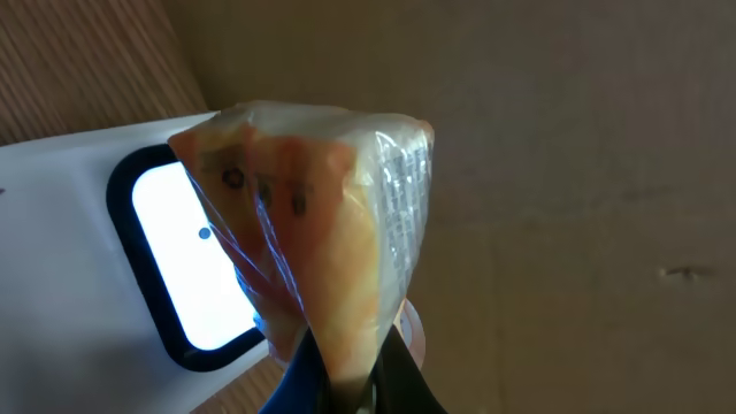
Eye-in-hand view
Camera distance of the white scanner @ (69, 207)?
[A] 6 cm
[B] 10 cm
B
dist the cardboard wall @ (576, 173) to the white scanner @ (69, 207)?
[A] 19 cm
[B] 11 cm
A
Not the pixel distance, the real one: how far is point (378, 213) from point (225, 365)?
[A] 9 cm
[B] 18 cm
A
